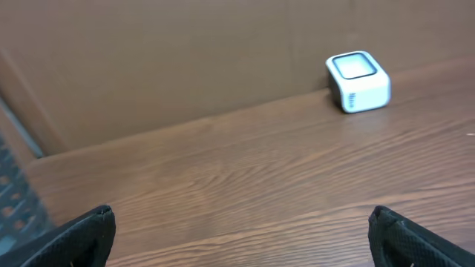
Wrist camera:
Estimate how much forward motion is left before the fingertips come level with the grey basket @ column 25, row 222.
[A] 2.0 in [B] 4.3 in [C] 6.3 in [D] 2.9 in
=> B
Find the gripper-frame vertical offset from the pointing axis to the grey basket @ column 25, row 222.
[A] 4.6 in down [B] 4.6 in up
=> A
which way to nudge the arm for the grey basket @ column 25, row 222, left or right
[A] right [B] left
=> B
